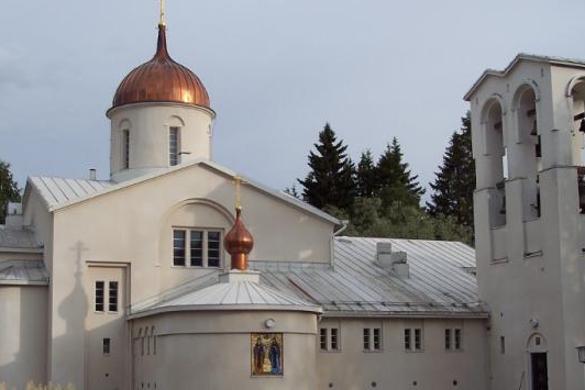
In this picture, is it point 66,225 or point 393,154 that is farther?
point 393,154

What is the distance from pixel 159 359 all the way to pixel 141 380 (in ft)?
8.52

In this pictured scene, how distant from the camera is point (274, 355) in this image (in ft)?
96.1

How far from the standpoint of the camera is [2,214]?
205 feet

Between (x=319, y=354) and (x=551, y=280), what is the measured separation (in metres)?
8.41

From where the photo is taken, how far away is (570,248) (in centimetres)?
3236

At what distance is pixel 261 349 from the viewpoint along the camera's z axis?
29.1 meters

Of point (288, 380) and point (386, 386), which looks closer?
point (288, 380)

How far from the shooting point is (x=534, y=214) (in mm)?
34143

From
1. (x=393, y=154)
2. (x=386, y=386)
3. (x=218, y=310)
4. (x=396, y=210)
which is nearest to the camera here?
(x=218, y=310)

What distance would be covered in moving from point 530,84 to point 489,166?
3920 mm

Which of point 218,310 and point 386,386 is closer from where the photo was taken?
point 218,310

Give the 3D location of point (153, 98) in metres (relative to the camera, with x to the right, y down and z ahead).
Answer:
(-5.92, -4.12, 40.08)

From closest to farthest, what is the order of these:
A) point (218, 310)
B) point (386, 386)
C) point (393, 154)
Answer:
point (218, 310) < point (386, 386) < point (393, 154)

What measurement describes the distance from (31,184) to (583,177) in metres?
21.2

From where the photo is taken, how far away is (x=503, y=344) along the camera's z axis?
35.8 meters

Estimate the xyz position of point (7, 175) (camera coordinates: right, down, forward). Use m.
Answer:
(-20.05, -1.41, 65.52)

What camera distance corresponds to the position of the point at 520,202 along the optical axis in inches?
1350

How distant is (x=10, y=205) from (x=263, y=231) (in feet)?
35.3

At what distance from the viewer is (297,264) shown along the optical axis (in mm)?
37278

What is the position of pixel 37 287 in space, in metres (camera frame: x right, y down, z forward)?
(-9.21, 3.34, 33.67)

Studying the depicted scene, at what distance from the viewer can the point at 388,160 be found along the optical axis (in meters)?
78.8

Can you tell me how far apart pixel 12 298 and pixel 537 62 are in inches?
805
